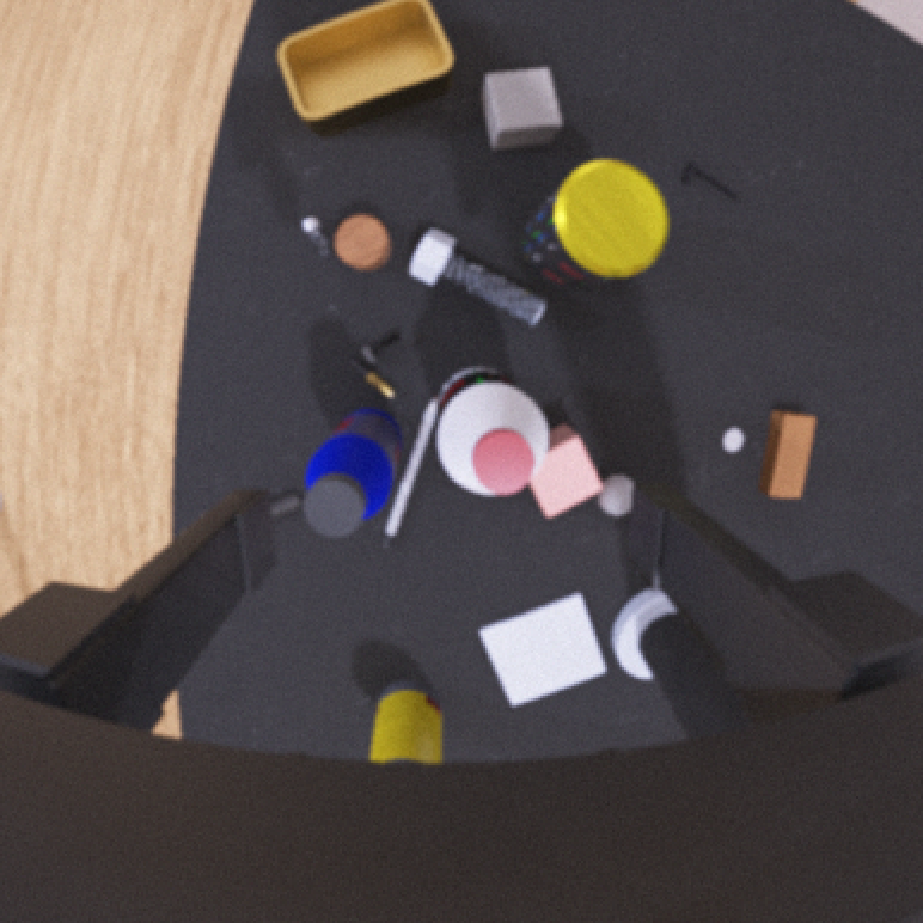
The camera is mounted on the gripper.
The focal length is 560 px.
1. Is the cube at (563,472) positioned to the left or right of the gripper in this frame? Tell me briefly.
Relative to the gripper, the cube at (563,472) is on the right.
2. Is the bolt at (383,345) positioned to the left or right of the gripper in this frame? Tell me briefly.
Relative to the gripper, the bolt at (383,345) is on the left.
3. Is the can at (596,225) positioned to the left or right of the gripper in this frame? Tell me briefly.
Relative to the gripper, the can at (596,225) is on the right.
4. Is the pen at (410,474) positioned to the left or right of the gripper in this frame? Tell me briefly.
Relative to the gripper, the pen at (410,474) is on the left.
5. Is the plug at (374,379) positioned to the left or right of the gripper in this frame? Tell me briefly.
Relative to the gripper, the plug at (374,379) is on the left.
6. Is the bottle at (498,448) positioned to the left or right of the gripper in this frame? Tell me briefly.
Relative to the gripper, the bottle at (498,448) is on the right.
